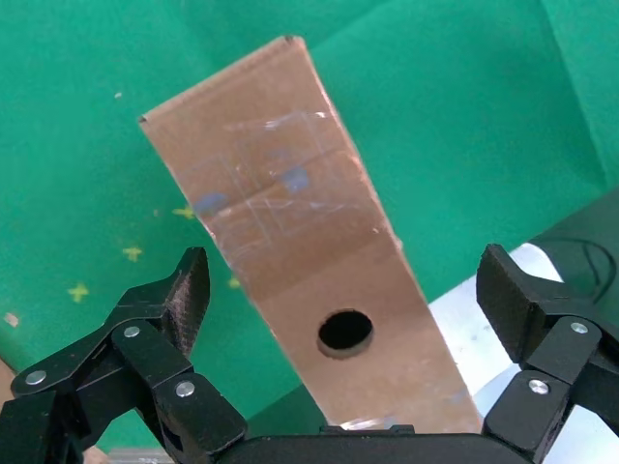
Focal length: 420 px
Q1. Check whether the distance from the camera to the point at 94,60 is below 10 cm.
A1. No

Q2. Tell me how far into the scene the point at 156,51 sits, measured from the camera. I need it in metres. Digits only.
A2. 0.326

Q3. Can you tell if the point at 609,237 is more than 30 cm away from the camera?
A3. Yes

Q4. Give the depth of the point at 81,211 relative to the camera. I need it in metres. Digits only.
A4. 0.352

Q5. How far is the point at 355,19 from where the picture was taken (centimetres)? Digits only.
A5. 34.6

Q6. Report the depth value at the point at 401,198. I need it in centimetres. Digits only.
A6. 40.0

